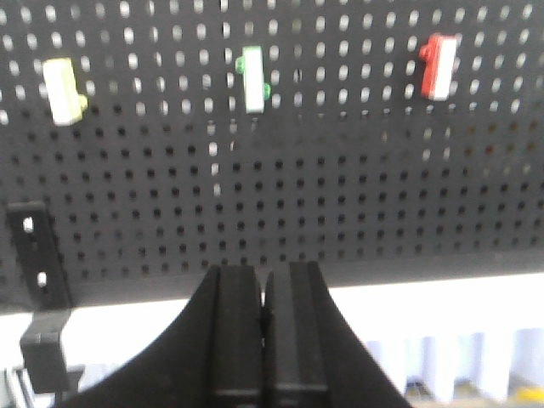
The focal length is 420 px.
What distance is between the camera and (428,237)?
0.338 meters

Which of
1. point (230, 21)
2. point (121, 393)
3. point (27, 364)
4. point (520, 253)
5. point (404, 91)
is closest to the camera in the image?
point (121, 393)

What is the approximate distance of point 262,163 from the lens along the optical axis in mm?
311

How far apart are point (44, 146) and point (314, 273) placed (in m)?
0.262

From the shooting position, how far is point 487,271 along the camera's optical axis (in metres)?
0.352

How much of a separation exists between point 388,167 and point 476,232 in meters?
0.095

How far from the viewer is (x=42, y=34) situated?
0.274m

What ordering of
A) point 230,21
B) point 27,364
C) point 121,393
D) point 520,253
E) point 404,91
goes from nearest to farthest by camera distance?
point 121,393, point 230,21, point 404,91, point 27,364, point 520,253

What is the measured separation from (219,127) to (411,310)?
209mm

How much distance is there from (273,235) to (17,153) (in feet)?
0.641

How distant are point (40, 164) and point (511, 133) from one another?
0.345 m

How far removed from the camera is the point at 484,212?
33.3 centimetres

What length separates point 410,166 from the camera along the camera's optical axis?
0.317 metres

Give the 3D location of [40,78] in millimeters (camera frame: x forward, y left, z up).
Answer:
(284, 149, 72)

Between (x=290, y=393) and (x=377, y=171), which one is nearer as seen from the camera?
(x=290, y=393)

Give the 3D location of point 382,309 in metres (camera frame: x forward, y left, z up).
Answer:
(0.337, -0.097, -0.099)

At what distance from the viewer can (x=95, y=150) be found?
0.990 ft

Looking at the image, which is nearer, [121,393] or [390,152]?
[121,393]

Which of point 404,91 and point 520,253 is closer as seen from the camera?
point 404,91

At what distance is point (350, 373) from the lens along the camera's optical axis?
0.069 m

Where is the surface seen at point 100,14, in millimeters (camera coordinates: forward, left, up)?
(271, 104, 110)

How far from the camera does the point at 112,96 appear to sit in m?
0.289

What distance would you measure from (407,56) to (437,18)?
3.0cm
